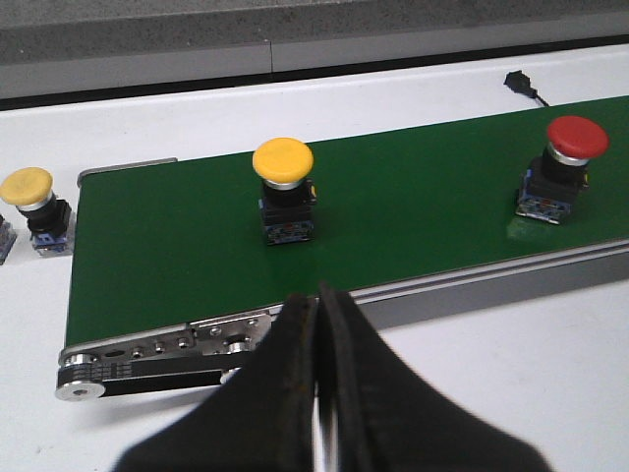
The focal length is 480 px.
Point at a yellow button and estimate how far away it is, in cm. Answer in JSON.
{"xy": [282, 161], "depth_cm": 29.3}
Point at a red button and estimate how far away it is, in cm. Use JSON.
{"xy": [575, 137], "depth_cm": 32.1}
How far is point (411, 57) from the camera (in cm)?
60.1
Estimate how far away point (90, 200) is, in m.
0.376
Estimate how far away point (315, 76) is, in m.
0.591
